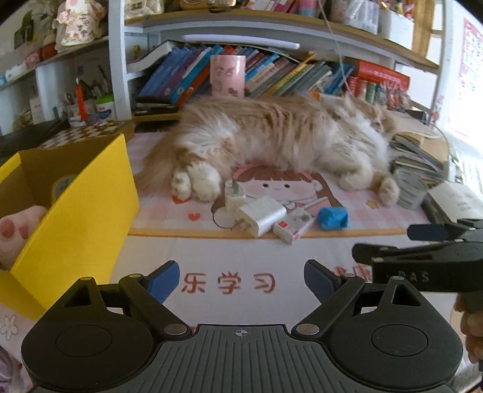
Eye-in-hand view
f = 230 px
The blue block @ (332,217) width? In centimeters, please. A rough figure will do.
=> 3 centimeters.
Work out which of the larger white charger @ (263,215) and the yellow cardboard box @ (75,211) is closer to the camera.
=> The yellow cardboard box.
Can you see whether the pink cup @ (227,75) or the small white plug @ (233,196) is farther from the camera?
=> The pink cup.
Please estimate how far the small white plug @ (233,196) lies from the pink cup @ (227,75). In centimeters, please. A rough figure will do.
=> 35 centimeters.
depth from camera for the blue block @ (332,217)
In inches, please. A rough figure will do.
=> 11 inches.
